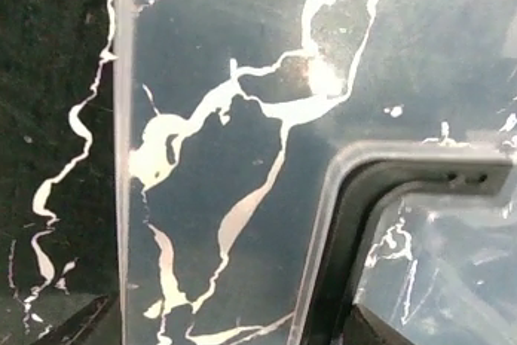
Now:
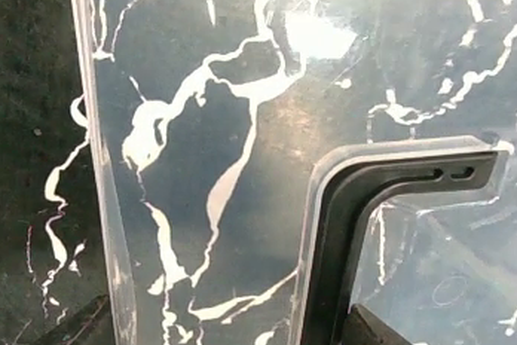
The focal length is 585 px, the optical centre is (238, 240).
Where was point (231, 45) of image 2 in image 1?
[267, 58]
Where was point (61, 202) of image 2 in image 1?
[51, 217]
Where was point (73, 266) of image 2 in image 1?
[61, 284]
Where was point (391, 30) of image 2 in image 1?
[458, 55]
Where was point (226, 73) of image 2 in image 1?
[258, 90]
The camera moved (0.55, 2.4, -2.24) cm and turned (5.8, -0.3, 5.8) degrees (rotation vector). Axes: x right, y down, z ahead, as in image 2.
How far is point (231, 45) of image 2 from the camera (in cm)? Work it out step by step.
Same point in image 1: (267, 58)
Lens distortion: small
With the camera's turn undone = (267, 58) rotated by (-5.8, 0.3, -5.8) degrees = (254, 119)
Disparity in y = 119 - 45 = 74 px
Pixels from centre = 119 - 240 = -121 px
Depth = (focal length * move down - pixels from centre * move ahead) / disparity = (585 * 2.4 - (-121) * (-2.24)) / 74 = (1404 - 271.04) / 74 = 1132.96 / 74 = 15.3 cm
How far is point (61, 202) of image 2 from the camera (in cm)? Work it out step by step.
Same point in image 1: (51, 217)
Lens distortion: small
With the camera's turn undone = (51, 217) rotated by (-5.8, 0.3, -5.8) degrees = (55, 295)
Disparity in y = 295 - 202 = 93 px
Pixels from centre = 295 - 240 = 55 px
Depth = (focal length * move down - pixels from centre * move ahead) / disparity = (585 * 2.4 - 55 * (-2.24)) / 93 = (1404 - (-123.2)) / 93 = 1527.2 / 93 = 16.4 cm
